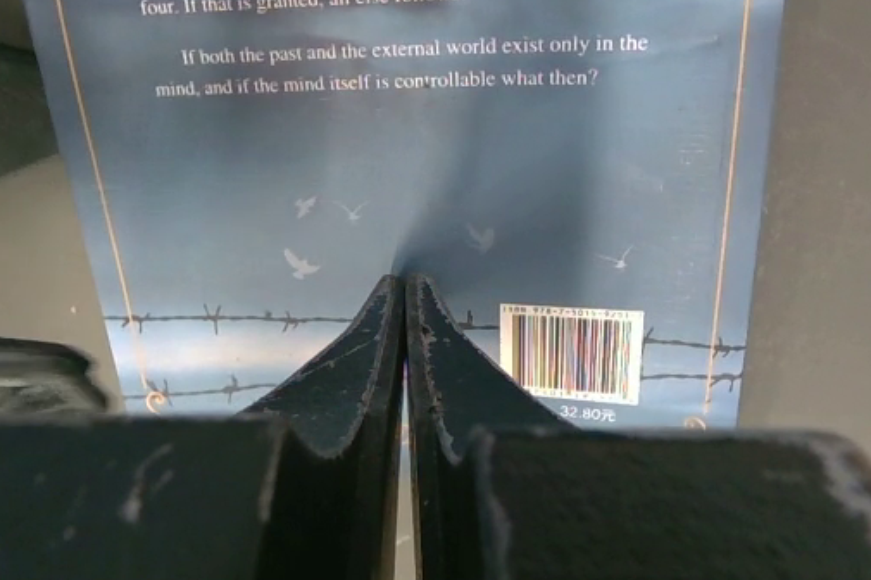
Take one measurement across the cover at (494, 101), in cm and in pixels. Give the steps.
True size ≈ 14.5 cm
Endpoints: (50, 101), (771, 101)
Apparent size = 771 − 50 = 721 px
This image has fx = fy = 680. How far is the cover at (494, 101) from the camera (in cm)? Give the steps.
Depth = focal length × true size ÷ apparent size = 680 × 14.5 ÷ 721 = 13.7 cm
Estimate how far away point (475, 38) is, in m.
0.129
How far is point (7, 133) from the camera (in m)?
0.158
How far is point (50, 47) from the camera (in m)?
0.139
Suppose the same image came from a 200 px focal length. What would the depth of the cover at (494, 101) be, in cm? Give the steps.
Depth = focal length × true size ÷ apparent size = 200 × 14.5 ÷ 721 = 4.0 cm
